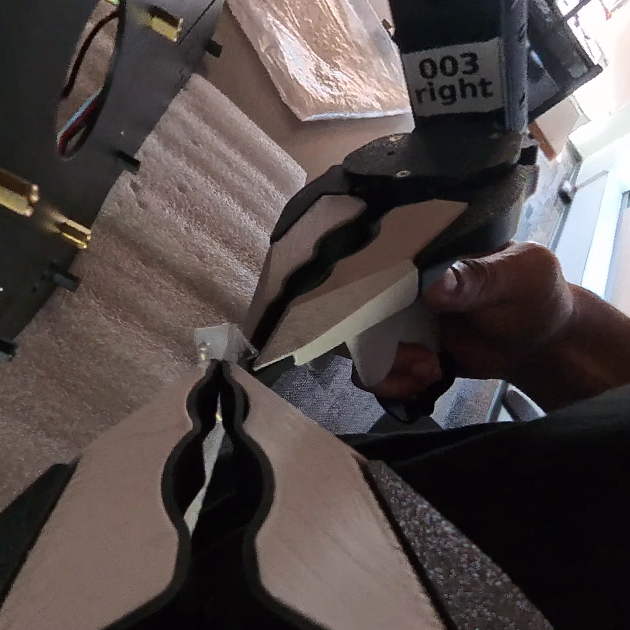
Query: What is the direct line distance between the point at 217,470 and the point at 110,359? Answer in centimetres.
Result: 6cm
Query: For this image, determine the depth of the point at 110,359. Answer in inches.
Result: 7in
